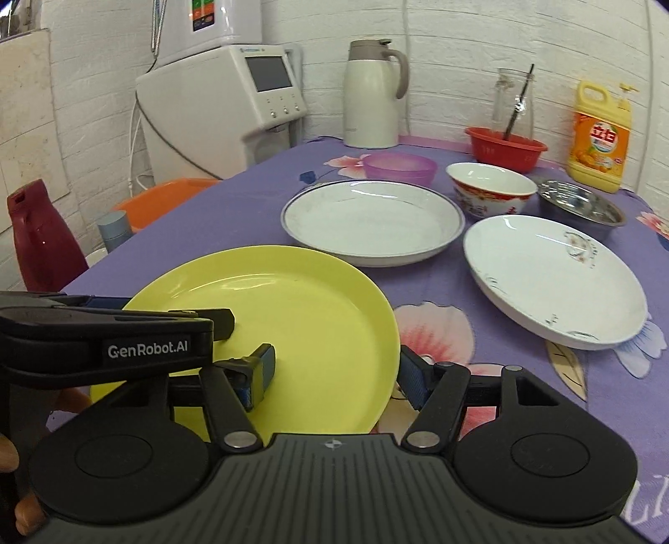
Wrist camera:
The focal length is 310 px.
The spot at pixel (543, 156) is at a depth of 60.3 cm.
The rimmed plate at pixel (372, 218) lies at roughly 33.0 cm from the camera.
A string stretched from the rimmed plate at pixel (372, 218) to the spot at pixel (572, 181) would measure 50.8 cm.
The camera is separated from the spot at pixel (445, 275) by 25.3 cm.
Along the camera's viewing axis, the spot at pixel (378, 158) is 42.4 cm out.
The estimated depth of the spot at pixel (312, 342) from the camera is 15.8 cm.
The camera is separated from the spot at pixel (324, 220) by 32.6 cm.
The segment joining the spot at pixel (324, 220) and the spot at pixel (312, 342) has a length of 19.1 cm.
